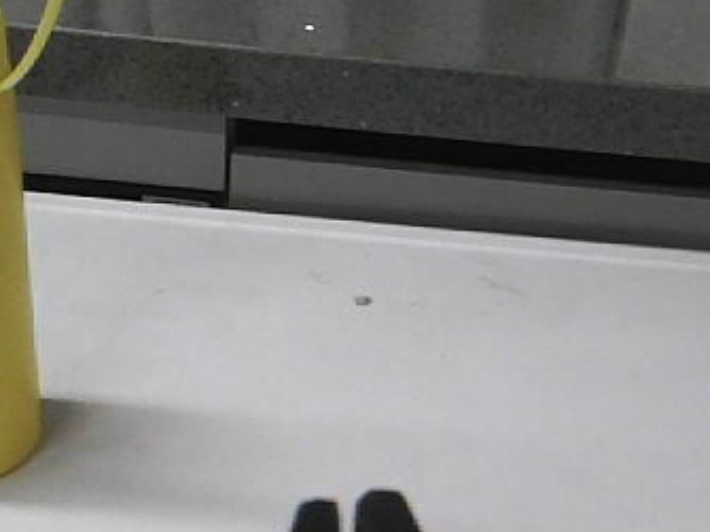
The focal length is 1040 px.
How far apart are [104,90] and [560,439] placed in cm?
30.8

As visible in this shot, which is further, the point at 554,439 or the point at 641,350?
the point at 641,350

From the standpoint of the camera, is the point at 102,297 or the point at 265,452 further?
the point at 102,297

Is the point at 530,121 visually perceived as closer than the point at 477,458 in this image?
No

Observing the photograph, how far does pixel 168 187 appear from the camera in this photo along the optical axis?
606 millimetres

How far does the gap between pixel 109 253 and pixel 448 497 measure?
240 millimetres

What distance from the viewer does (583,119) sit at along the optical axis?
0.555m

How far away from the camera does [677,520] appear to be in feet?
1.268

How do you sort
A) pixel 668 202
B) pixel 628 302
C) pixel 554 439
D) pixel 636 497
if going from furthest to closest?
pixel 668 202, pixel 628 302, pixel 554 439, pixel 636 497

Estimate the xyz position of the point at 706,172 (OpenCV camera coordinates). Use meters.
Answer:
(0.199, -0.053, 0.596)

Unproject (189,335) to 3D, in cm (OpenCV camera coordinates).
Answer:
(-7.6, 3.2, 47.6)

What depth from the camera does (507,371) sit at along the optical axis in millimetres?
469

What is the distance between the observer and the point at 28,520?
14.11 inches

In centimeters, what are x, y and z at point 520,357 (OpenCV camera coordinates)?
(7.6, 4.2, 48.0)

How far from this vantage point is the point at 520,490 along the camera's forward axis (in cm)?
39.5

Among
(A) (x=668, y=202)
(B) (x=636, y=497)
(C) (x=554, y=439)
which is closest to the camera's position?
(B) (x=636, y=497)

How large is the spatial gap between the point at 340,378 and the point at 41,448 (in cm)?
12.9

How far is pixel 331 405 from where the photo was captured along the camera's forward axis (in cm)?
43.5

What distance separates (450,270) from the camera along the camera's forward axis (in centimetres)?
55.2

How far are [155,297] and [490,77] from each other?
20.7 centimetres

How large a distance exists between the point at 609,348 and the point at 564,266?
83 mm

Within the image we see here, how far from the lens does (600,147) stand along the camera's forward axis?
1.832ft

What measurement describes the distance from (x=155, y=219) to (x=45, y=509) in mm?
242
